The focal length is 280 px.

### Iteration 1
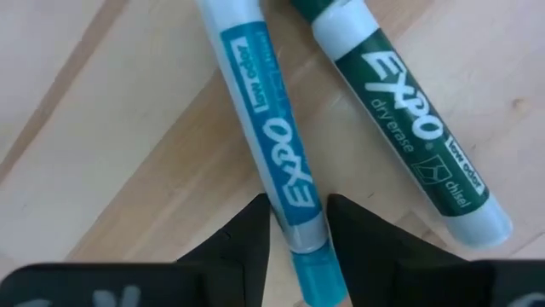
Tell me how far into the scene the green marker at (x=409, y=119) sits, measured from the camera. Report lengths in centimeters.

~7.9 centimetres.

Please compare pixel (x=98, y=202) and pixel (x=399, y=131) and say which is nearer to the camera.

Pixel (x=399, y=131).

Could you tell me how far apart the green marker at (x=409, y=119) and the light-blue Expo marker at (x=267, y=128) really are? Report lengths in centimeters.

~4.1 centimetres.

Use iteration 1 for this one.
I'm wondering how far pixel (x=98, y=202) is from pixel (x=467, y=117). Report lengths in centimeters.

~13.8 centimetres.


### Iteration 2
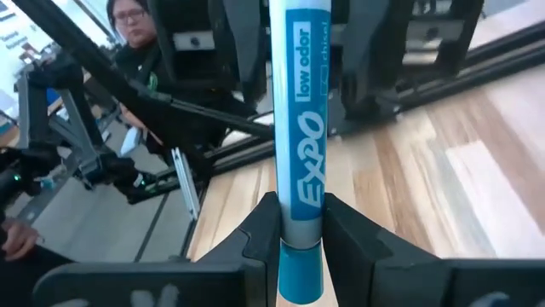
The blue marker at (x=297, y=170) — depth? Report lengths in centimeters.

~8.7 centimetres.

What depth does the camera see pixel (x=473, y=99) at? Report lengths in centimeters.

~40.3 centimetres.

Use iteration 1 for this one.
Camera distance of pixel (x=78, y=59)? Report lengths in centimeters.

~9.3 centimetres.

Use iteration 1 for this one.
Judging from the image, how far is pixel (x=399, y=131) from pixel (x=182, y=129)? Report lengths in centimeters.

~7.1 centimetres.

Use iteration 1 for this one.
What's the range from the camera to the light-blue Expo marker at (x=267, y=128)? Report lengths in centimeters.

~8.2 centimetres.

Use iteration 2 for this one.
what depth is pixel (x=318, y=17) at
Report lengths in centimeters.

~7.5 centimetres.

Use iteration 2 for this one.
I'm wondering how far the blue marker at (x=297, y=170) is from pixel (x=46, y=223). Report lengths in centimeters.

~389.5 centimetres.

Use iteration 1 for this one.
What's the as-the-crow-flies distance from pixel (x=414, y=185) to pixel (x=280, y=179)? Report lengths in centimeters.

~5.0 centimetres.

